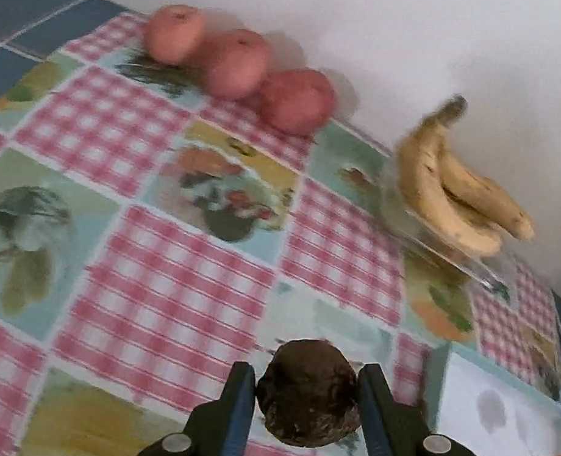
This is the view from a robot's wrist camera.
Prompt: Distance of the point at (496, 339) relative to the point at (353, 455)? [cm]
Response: 25.3 cm

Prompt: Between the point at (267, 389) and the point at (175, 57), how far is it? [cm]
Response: 35.0 cm

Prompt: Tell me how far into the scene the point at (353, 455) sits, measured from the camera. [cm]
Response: 23.2 cm

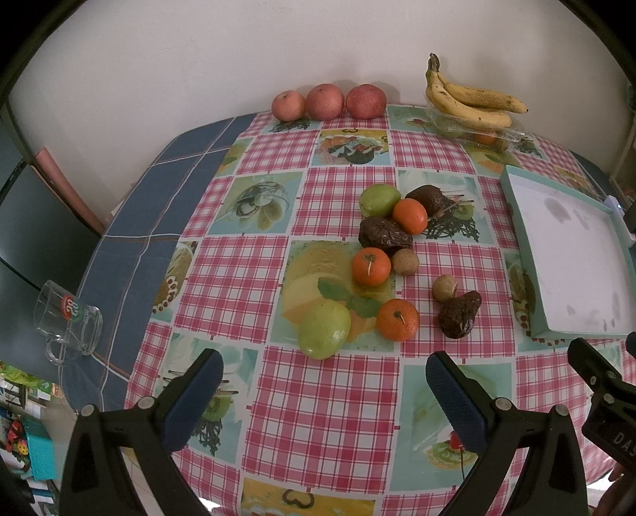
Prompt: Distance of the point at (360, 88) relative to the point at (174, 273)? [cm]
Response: 43.6 cm

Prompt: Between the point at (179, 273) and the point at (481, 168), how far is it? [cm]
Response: 45.1 cm

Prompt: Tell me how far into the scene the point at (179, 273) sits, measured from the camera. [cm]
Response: 27.6 cm

